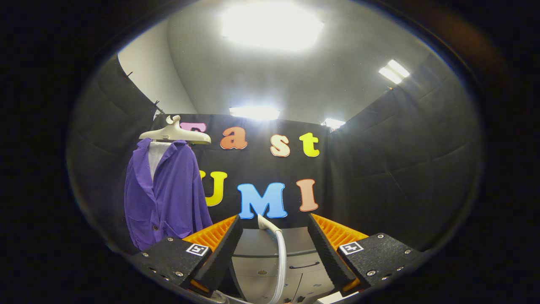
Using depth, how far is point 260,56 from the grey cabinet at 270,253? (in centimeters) Roughly 261.0 cm.
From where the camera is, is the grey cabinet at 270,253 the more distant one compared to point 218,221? No.
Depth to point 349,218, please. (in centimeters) Roughly 80.1 cm.
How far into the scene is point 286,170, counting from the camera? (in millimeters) Roughly 1075 mm.
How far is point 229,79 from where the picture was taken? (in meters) Roughly 2.213 m.
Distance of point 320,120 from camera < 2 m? No.
